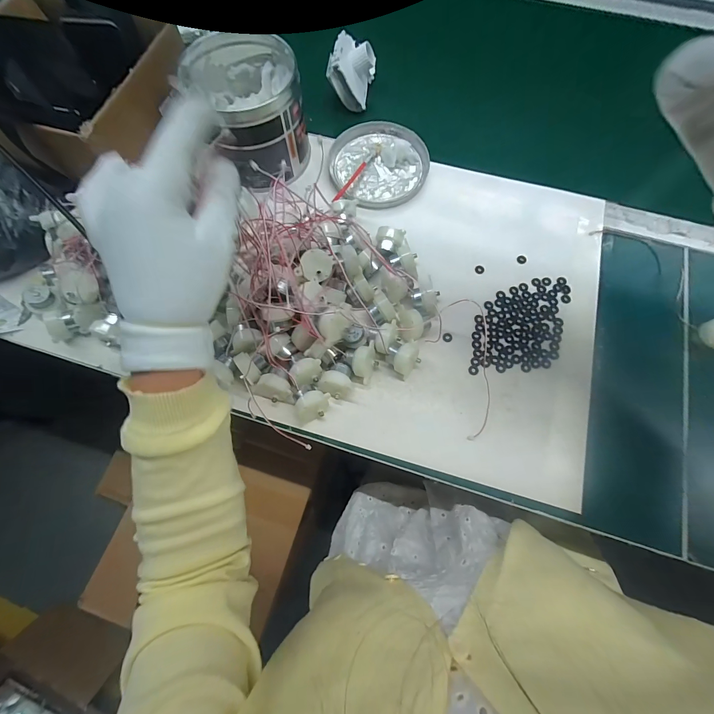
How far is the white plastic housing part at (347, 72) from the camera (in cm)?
43.7
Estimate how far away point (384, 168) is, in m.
0.41
